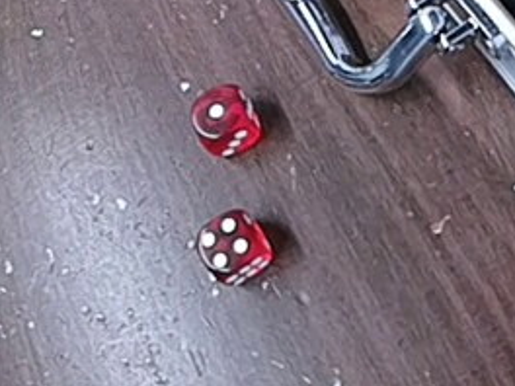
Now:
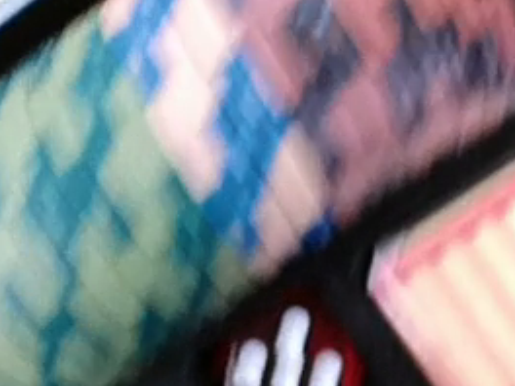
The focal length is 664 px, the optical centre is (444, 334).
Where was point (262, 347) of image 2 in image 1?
out of view
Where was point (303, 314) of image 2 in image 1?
out of view
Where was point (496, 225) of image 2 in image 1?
out of view
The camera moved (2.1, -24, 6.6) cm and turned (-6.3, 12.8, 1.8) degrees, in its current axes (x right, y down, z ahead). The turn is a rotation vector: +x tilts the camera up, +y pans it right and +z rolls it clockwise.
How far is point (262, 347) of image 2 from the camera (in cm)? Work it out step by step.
In image 1: out of view, so can't triangulate
Depth by eye ≈ 8.2 cm
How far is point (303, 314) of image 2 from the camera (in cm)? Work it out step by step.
In image 1: out of view, so can't triangulate
Depth by eye ≈ 8.2 cm
